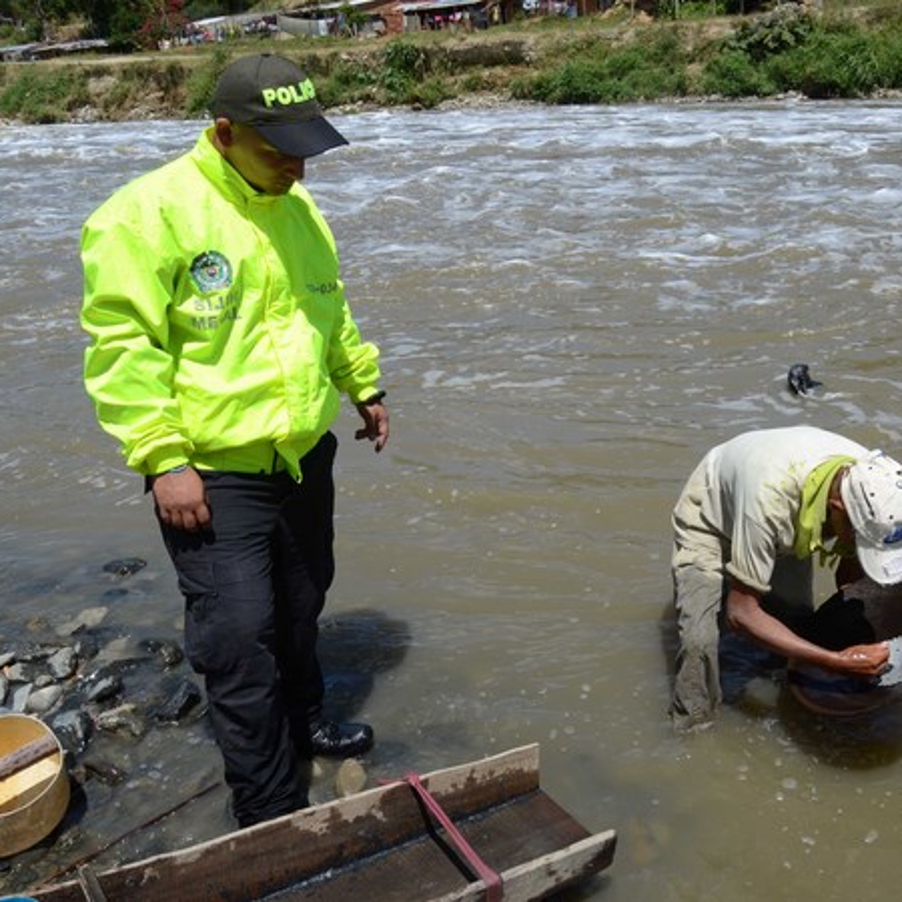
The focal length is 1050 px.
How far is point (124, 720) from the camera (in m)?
4.059
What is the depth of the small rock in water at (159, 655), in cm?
453.7
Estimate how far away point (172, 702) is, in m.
4.176
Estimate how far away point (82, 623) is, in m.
4.793
